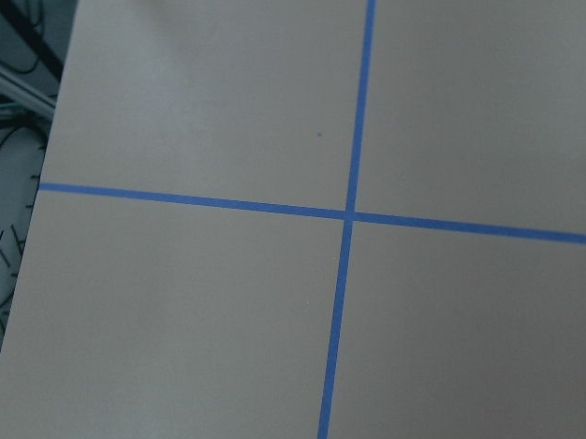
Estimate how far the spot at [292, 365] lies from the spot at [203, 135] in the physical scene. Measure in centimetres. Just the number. 28.7
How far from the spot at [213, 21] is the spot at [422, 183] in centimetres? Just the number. 33.3
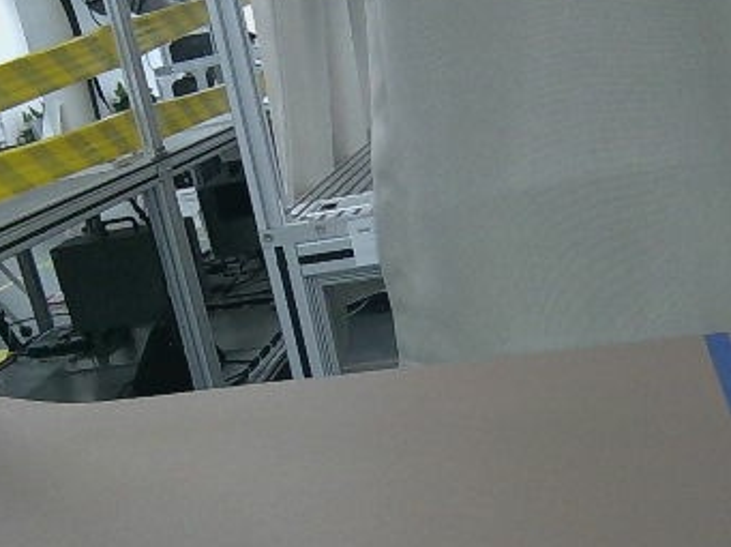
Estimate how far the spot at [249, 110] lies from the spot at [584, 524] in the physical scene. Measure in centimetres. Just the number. 82.6
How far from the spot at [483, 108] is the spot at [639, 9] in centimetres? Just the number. 16.7
